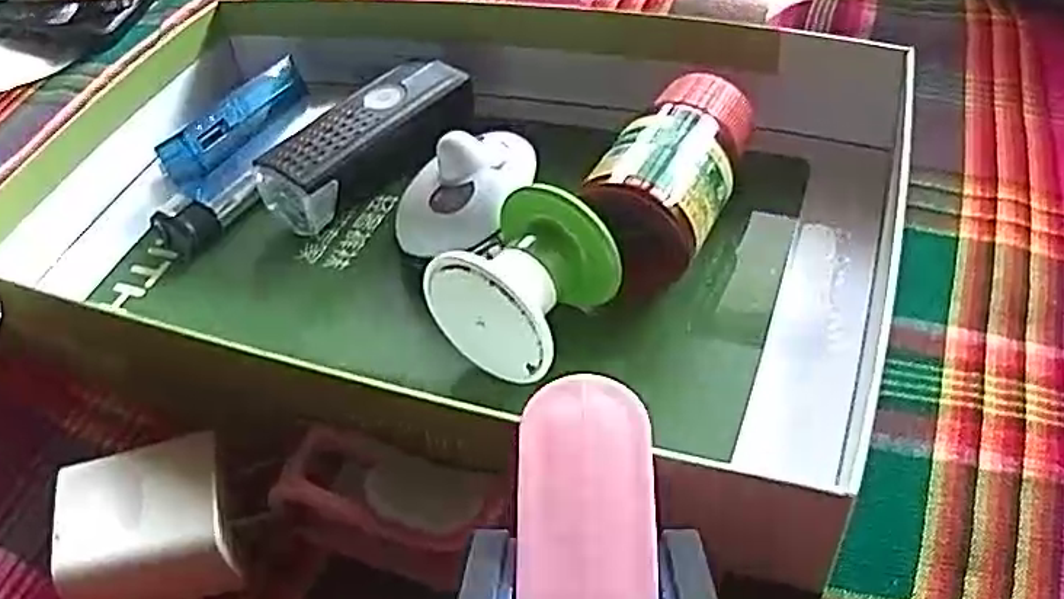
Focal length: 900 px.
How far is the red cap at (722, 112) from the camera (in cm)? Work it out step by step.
Physical span ≈ 2.4 cm
Opposite edges: (675, 79), (751, 132)
Apparent span = √((751 − 675)² + (132 − 79)²) = 93 px
Depth = focal length × physical span ÷ apparent span = 900 × 2.4 ÷ 93 = 23.2 cm
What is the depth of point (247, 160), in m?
0.260
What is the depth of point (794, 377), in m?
0.198
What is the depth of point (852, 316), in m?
0.209
